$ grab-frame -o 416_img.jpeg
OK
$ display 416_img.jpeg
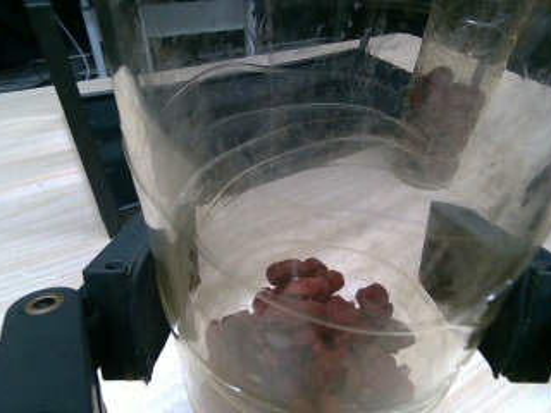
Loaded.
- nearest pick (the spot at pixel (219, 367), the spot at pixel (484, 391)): the spot at pixel (219, 367)
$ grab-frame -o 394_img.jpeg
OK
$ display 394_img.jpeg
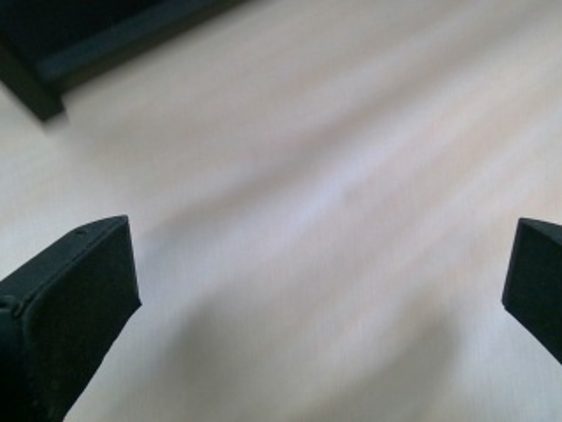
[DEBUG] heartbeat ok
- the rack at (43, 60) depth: 13.7 cm
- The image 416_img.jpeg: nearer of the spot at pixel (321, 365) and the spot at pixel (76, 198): the spot at pixel (321, 365)
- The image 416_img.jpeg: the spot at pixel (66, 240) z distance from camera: 23.8 cm
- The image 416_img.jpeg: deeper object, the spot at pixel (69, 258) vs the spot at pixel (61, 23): the spot at pixel (61, 23)
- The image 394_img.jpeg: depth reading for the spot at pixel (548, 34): 15.7 cm
